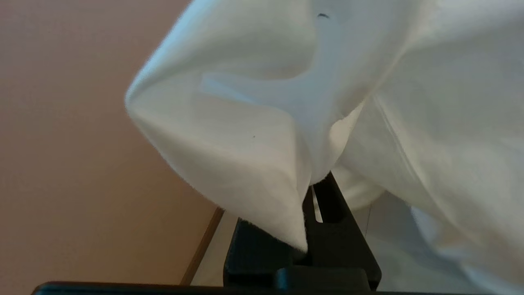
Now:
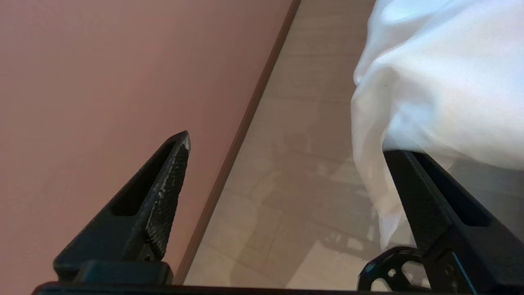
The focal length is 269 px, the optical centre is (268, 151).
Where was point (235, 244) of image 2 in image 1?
out of view
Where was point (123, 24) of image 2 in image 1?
[102, 174]
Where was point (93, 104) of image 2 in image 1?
[57, 251]
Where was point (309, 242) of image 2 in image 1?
out of view
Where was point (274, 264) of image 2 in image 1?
out of view
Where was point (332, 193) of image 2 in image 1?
out of view
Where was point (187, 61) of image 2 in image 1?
[159, 195]
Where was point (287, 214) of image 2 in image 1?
out of view
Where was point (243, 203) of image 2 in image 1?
out of view
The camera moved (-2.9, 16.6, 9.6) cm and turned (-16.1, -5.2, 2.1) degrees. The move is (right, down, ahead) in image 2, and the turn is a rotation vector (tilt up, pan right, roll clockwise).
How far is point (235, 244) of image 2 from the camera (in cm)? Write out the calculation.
Same point in image 1: out of view, so can't triangulate
Depth by eye ≈ 90.5 cm
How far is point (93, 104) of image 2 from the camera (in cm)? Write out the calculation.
Same point in image 1: (57, 251)
Lens distortion: too large to triangulate
Depth by eye ≈ 57.8 cm
